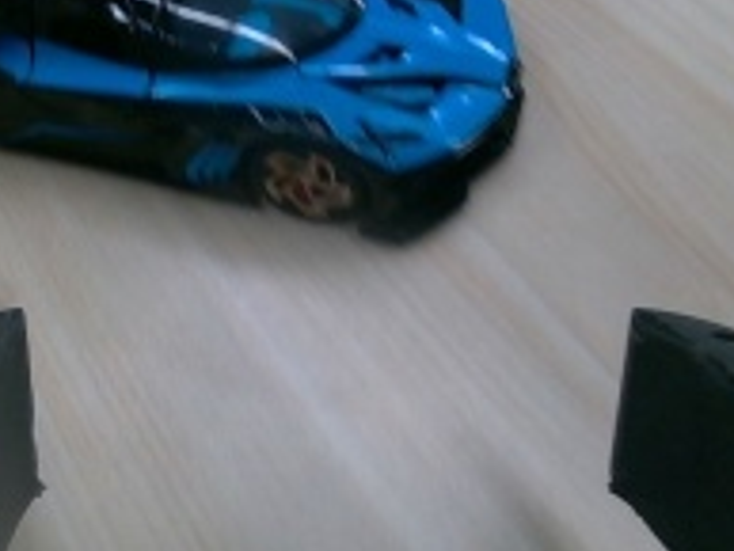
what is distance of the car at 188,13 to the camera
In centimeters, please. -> about 14.7 centimeters
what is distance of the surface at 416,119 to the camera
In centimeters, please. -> about 14.6 centimeters
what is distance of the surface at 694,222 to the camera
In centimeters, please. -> about 15.9 centimeters
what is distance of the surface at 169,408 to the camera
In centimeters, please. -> about 13.5 centimeters
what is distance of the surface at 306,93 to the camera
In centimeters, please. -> about 14.4 centimeters
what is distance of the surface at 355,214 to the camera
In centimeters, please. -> about 15.1 centimeters
